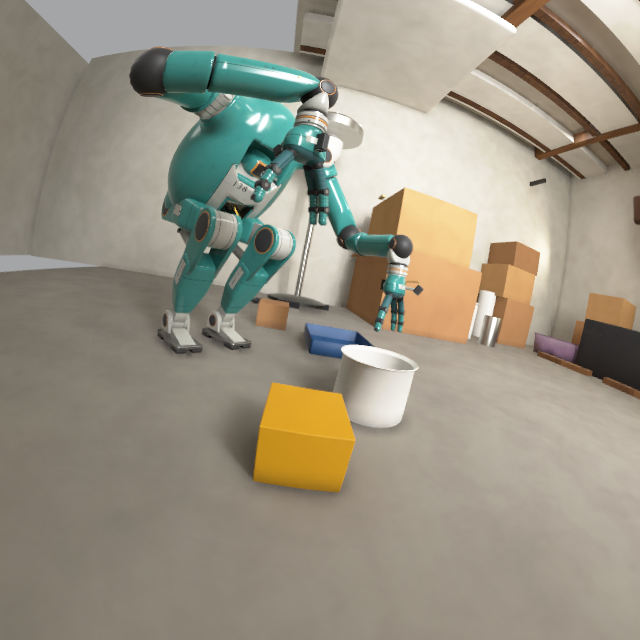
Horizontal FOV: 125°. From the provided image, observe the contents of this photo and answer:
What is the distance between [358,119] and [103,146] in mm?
3133

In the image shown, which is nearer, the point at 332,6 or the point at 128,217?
the point at 332,6

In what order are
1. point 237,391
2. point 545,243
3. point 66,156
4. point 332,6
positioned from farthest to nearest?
point 545,243
point 66,156
point 332,6
point 237,391

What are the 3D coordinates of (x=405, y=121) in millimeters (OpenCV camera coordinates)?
(1029, -2388, 2879)

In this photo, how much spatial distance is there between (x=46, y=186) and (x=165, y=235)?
219.4cm

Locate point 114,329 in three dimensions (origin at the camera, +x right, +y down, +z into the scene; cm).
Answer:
(-72.4, 3.3, 86.2)

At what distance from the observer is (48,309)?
84.7 centimetres

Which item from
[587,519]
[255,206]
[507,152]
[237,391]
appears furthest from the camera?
[507,152]

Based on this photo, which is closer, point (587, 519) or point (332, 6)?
point (587, 519)

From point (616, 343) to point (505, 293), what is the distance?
1.40m

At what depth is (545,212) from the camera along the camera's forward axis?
3302 millimetres

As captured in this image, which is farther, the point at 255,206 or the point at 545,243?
the point at 545,243

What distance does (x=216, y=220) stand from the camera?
67.8 centimetres

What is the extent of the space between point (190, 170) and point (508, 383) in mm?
1569

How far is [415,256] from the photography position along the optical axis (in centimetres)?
209.1

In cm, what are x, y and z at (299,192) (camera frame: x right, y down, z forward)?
(-21.7, -135.1, 291.6)

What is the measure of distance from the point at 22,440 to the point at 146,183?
3.33 meters

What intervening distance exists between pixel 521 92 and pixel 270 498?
4.18 meters

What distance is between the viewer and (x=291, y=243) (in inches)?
35.44

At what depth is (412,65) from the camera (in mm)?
2045

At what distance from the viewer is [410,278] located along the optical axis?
2116 mm

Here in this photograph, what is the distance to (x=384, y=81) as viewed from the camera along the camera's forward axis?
2442 millimetres

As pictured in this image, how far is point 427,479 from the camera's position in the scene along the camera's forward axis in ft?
1.46
